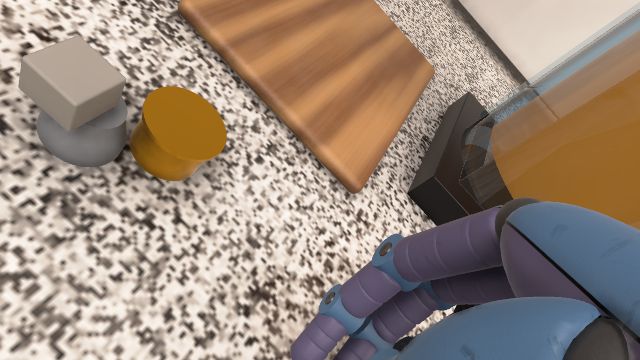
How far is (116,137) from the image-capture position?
296 millimetres

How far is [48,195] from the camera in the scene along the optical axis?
0.273 m

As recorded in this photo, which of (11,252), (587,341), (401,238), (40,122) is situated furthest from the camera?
(40,122)

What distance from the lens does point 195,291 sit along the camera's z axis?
11.85 inches

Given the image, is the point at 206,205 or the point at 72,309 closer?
the point at 72,309

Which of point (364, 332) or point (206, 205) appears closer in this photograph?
point (364, 332)

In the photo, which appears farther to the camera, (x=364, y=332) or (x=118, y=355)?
(x=118, y=355)

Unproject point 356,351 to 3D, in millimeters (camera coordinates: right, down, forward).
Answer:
(15, 69, 188)

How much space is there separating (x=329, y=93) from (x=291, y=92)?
0.056 metres

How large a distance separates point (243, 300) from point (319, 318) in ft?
0.485

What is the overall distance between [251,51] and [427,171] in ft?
0.763

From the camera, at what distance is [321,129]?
44.7 cm

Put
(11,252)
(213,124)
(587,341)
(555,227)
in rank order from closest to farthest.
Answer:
(587,341) < (555,227) < (11,252) < (213,124)

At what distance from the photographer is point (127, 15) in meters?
0.387

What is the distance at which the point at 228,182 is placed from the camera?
1.196 feet

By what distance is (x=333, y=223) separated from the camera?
41.8cm

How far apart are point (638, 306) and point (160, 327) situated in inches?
10.09

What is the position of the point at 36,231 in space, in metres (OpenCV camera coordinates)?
(-0.157, 0.028, 0.259)

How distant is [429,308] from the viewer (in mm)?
186

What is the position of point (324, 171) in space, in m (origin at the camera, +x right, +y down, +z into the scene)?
(0.004, -0.008, 0.447)

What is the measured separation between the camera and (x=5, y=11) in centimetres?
31.6

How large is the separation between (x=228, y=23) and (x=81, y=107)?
0.218 m

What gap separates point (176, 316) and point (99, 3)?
0.840 feet
